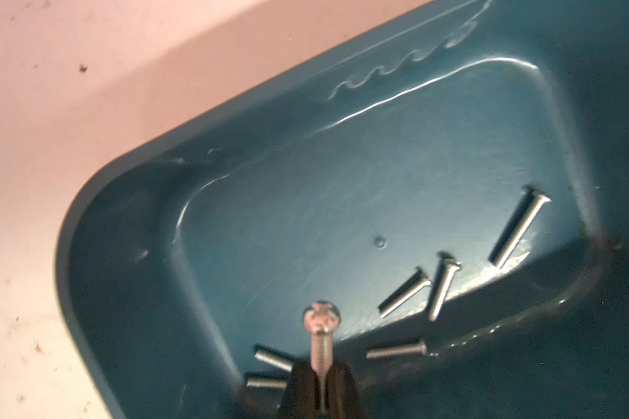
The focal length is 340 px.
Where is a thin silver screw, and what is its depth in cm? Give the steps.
Location: (447, 268)
Endpoints: (435, 320), (453, 257)
Size in the image = sqrt((453 - 435)**2 + (320 - 257)**2) = 66 px
True size ~ 3.5 cm
Depth = focal length * true size / size in the image = 340 * 3.5 / 66 = 18.0 cm
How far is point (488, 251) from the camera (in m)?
0.182
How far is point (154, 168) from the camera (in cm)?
13.4
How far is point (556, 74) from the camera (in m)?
0.167
